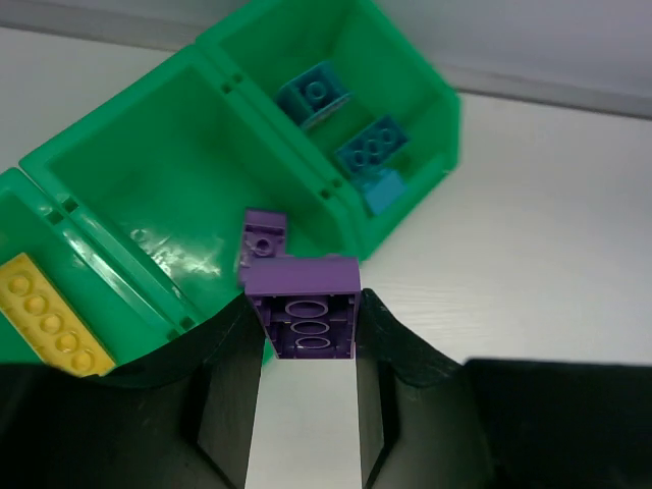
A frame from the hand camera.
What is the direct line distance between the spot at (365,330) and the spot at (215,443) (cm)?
4.5
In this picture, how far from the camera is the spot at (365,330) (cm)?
10.5
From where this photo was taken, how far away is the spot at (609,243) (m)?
0.393
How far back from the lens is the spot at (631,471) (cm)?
2.9
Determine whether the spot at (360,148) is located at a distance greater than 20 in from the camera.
no
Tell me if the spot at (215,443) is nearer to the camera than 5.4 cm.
no
